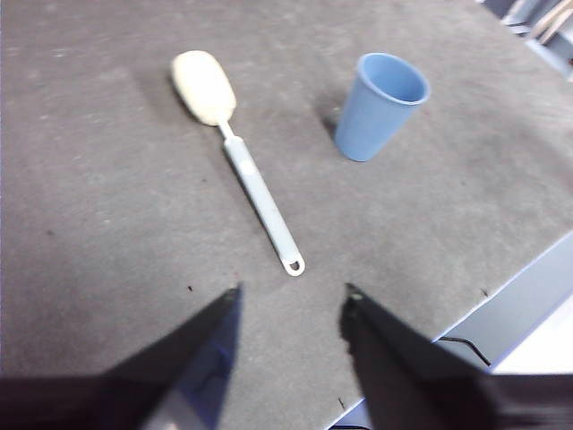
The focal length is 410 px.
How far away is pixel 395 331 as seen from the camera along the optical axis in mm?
97

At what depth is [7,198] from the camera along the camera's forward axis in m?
0.343

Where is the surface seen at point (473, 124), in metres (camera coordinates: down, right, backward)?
(-0.140, 0.278, -0.631)

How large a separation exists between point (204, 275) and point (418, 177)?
1.011 ft

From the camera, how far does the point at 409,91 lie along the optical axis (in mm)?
463

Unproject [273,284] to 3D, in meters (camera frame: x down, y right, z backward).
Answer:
(0.064, -0.018, -0.376)

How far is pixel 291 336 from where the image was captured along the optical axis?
0.355 m

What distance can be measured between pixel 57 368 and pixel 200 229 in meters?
0.156

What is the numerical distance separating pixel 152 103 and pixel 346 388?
1.158 ft

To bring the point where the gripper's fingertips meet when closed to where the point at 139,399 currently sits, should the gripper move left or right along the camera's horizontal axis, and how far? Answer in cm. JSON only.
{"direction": "left", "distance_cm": 2.4}

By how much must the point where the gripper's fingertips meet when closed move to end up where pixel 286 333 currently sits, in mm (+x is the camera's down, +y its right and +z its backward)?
(76, -5, -222)

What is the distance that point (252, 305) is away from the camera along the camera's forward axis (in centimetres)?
35.9

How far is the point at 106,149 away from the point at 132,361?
1.187 ft

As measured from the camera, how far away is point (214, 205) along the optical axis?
403 mm

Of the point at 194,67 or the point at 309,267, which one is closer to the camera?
the point at 309,267

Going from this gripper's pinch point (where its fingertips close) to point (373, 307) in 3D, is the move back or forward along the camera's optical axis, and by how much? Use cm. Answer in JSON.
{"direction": "back", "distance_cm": 2.0}

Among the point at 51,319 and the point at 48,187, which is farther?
the point at 48,187

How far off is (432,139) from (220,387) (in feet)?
1.778

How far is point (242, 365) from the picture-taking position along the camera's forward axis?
1.080 feet

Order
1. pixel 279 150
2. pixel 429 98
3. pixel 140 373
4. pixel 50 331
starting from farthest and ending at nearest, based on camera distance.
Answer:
pixel 429 98 → pixel 279 150 → pixel 50 331 → pixel 140 373

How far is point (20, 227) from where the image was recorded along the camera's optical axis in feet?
1.093

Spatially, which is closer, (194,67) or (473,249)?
(194,67)

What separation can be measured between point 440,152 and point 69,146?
45.6cm

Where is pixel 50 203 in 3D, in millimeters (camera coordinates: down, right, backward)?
(-10, -209, -352)

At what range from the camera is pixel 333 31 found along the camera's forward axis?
0.651 meters

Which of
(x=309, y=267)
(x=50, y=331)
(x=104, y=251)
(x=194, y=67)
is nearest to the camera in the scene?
(x=50, y=331)

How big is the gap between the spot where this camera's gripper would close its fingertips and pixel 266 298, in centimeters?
24.0
